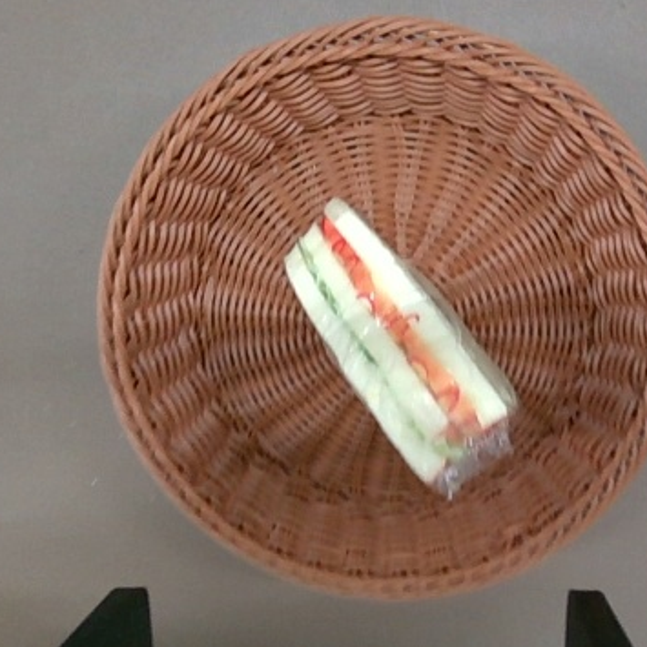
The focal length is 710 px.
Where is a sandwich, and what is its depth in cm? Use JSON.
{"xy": [398, 343], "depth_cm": 30.9}
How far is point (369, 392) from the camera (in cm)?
30.8
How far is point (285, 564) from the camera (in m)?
0.385
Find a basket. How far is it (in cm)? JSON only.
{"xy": [195, 201], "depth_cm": 36.1}
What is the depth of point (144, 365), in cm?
36.6
